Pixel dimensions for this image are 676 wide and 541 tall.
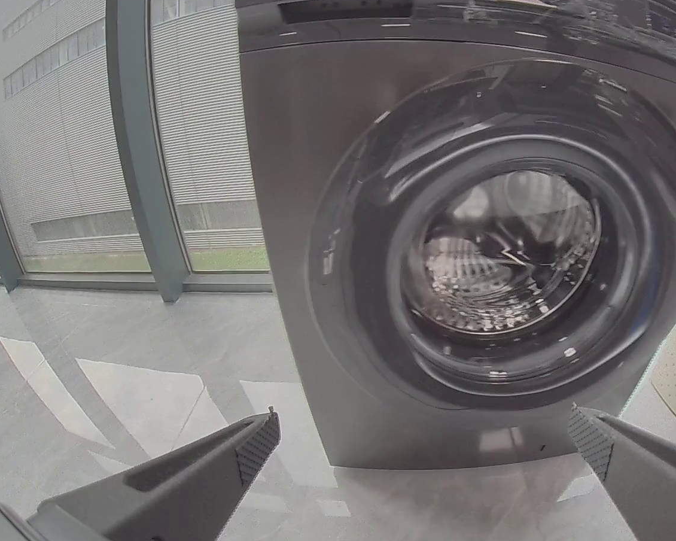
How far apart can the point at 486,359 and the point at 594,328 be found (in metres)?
0.163

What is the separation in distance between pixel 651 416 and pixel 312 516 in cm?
83.7

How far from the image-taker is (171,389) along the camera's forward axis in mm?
855

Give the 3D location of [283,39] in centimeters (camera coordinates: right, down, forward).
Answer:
(-6.0, -20.6, 24.6)

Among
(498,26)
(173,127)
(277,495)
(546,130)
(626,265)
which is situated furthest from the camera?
(173,127)

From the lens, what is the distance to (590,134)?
0.219m

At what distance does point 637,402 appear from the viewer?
53.3 centimetres

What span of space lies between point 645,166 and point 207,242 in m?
1.377

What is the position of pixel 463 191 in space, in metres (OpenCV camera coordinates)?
(0.123, -0.080, 0.289)

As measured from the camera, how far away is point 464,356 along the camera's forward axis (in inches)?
16.13

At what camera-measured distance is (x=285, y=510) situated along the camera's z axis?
537 millimetres

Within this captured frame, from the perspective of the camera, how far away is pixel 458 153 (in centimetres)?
26.4

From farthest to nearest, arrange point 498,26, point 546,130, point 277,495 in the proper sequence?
point 277,495 → point 546,130 → point 498,26

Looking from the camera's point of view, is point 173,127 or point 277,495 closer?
point 277,495

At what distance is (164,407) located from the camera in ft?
2.621

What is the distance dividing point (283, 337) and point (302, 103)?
84.1cm

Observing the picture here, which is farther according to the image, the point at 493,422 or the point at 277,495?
the point at 277,495

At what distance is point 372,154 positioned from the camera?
0.859 ft

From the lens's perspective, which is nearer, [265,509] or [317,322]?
[317,322]

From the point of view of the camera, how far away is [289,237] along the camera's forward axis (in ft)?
1.145

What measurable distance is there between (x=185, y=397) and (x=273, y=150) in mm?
790

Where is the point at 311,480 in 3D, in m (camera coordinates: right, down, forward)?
(-0.074, 0.432, 0.589)

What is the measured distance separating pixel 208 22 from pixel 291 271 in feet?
3.472
